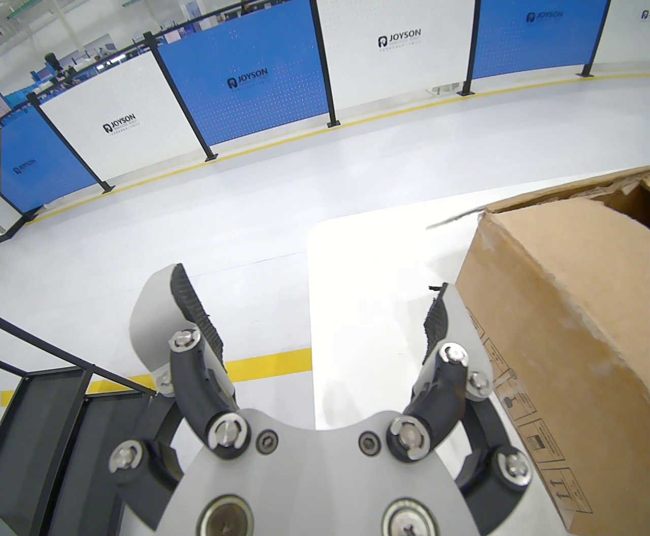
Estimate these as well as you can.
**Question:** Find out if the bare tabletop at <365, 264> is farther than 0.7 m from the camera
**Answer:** no

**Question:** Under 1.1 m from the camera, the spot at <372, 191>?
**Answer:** no

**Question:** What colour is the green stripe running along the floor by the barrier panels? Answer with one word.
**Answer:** Yellow

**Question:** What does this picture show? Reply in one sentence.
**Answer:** An open two-fingered robot gripper is held above a white table with a cardboard box on it, in a bright indoor space with blue and white barrier panels in the background.

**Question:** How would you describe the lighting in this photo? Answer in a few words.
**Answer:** Bright and fairly even

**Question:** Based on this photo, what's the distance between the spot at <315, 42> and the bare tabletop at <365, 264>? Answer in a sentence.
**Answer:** They're about 2.68 m apart.

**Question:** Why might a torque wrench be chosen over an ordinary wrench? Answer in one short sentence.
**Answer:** It lets you tighten a fastener to a specific torque.

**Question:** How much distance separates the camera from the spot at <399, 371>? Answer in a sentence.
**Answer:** I'd say 0.28 m.

